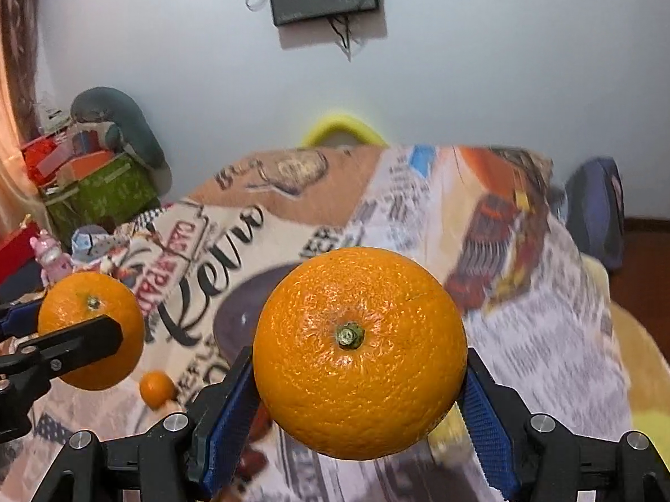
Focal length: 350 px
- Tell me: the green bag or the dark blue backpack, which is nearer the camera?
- The dark blue backpack.
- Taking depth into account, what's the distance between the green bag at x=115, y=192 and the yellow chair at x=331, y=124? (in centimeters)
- Approximately 102.1 cm.
